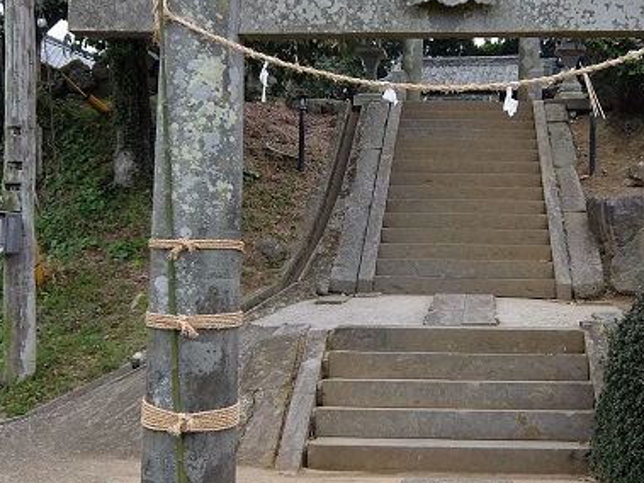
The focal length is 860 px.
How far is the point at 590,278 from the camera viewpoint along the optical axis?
9.05m

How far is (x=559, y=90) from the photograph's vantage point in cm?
1523

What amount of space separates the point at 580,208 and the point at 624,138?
4203 mm

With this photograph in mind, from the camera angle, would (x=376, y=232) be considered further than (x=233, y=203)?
Yes

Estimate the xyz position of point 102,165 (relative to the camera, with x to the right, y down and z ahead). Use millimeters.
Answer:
(-3085, -1078, 12553)

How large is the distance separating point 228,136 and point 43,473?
2910 millimetres

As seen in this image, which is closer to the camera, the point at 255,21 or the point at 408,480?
the point at 255,21

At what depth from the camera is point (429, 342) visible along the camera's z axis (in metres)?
7.07

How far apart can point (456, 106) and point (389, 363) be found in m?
7.57

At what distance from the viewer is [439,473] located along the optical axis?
587 cm

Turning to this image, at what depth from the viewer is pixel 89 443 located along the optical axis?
6682 millimetres

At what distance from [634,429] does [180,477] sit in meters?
2.58

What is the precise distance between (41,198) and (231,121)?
830 centimetres

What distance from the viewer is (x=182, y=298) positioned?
4570 millimetres

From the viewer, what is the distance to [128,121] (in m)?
11.6

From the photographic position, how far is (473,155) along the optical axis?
12.0 metres

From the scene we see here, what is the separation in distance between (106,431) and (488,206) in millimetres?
5779

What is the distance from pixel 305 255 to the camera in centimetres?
1048

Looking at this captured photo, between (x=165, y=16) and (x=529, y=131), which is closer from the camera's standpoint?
(x=165, y=16)

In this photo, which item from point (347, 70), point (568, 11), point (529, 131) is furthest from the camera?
point (347, 70)

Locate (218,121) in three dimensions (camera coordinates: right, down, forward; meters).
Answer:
(-0.54, -0.63, 4.60)

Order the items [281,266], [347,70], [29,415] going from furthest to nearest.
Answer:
1. [347,70]
2. [281,266]
3. [29,415]

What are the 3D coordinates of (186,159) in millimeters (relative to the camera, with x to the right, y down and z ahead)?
(-701, -431, 4568)
